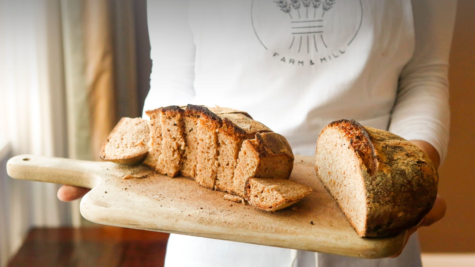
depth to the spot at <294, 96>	687 mm
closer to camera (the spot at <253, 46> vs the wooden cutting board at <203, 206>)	the wooden cutting board at <203, 206>
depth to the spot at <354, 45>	676 mm
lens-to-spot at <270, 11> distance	676 mm
